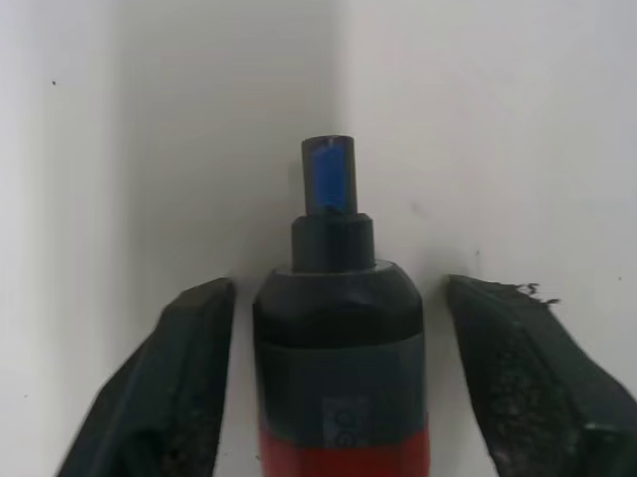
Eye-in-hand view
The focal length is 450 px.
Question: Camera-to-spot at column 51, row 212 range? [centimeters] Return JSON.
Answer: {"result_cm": 10.1}

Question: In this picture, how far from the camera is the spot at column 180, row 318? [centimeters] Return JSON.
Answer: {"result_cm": 7.6}

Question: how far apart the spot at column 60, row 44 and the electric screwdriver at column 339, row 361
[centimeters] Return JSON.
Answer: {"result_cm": 9.1}

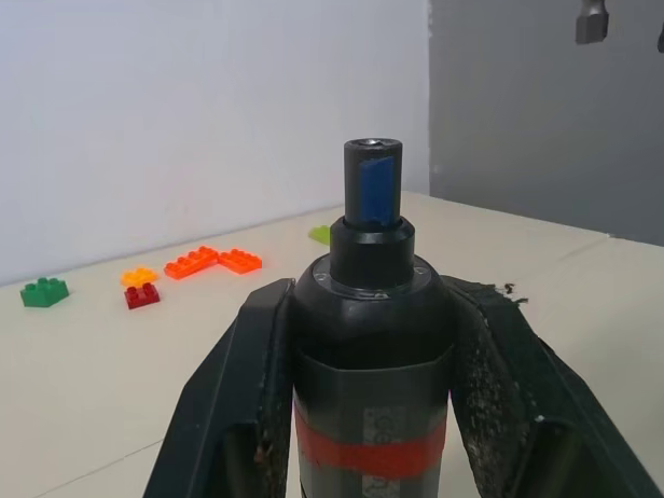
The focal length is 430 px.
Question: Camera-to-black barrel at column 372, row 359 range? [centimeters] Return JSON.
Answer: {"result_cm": 7.4}

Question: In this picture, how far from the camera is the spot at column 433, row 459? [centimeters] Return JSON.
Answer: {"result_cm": 8.7}

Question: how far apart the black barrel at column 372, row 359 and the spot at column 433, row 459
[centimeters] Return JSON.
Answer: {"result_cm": 3.1}

